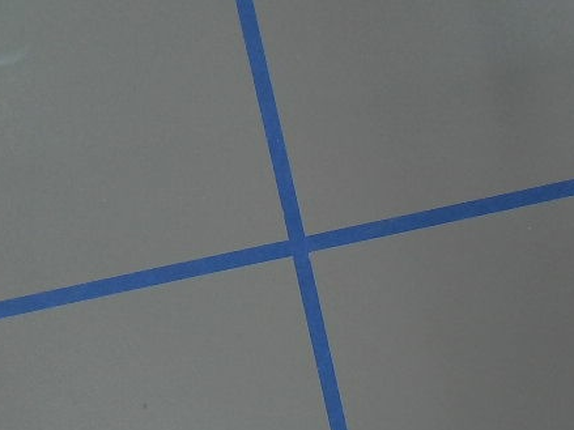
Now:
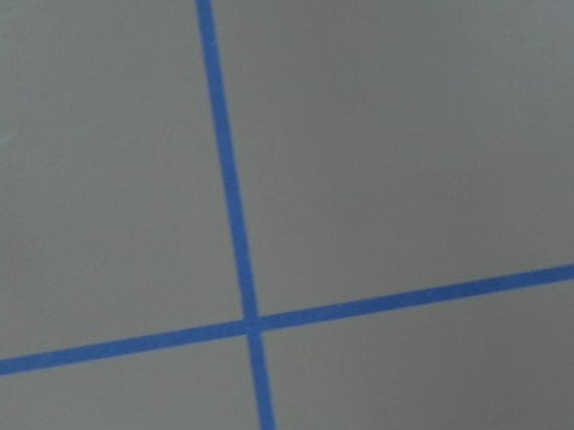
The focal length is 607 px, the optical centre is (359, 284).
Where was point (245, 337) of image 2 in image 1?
[291, 259]
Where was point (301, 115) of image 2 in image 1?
[339, 13]
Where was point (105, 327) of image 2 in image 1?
[141, 255]
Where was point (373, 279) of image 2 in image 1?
[425, 190]
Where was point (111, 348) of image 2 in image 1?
[150, 277]
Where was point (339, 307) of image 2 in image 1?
[390, 222]
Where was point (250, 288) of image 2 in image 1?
[294, 205]
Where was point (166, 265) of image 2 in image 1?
[203, 185]
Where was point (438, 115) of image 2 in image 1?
[489, 6]
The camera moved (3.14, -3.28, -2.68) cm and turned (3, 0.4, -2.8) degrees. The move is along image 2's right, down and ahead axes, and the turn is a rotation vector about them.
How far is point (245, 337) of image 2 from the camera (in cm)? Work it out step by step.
Same point in image 1: (291, 259)
Lens distortion: small
Without the rotation = (291, 259) rotated by (-3, -0.4, 2.8) degrees = (287, 287)
Shift in y = 287 - 337 = -50 px
Pixels from centre = 287 - 284 = 3 px
Depth = (focal length * move down - pixels from centre * move ahead) / shift = (607 * (-3.28) - 3 * (-2.68)) / (-50) = (-1990.96 - (-8.04)) / (-50) = -1982.92 / (-50) = 39.7 cm
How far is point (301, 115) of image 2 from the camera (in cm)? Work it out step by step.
Same point in image 1: (339, 13)
Lens distortion: small
Without the rotation = (339, 13) rotated by (-3, -0.4, 2.8) degrees = (347, 49)
Shift in y = 49 - 115 = -66 px
Pixels from centre = 49 - 284 = -235 px
Depth = (focal length * move down - pixels from centre * move ahead) / shift = (607 * (-3.28) - (-235) * (-2.68)) / (-66) = (-1990.96 - 629.8) / (-66) = -2620.76 / (-66) = 39.7 cm
